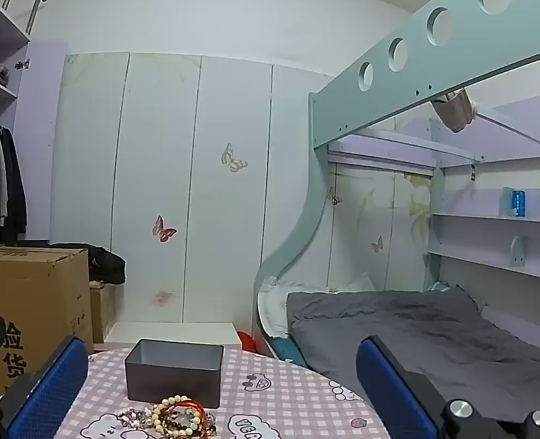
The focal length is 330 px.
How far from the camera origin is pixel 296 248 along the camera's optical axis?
1783 millimetres

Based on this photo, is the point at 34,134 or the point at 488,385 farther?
the point at 34,134

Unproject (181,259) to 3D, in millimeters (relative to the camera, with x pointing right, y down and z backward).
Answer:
(-449, 201, -1663)

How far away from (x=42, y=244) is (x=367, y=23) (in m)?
2.42

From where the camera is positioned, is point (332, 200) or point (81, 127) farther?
point (332, 200)

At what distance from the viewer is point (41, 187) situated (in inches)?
55.11

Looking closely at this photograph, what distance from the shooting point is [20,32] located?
3.901ft

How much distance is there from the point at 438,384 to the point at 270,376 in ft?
2.10

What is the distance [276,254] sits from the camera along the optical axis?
1763 mm

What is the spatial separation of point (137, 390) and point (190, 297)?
4.230 feet

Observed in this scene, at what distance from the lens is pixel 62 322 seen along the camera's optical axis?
0.88 metres

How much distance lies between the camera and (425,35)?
32.11 inches

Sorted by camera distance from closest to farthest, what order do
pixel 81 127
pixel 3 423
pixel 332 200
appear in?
pixel 3 423 < pixel 81 127 < pixel 332 200

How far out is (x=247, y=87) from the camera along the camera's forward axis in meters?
1.73

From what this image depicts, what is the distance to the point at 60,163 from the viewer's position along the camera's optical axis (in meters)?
1.48

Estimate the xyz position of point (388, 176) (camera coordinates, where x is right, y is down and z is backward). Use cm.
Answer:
(71.9, -26.5, -192.9)

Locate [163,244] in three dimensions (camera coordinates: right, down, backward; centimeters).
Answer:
(-53.8, 12.7, -163.7)

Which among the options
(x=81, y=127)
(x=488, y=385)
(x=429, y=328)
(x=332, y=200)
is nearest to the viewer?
(x=488, y=385)

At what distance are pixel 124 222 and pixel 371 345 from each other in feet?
5.47

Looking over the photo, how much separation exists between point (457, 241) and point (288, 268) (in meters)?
1.05

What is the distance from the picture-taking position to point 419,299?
1584mm

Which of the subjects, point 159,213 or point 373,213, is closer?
point 159,213

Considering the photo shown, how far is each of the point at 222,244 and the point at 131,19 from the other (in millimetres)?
1407
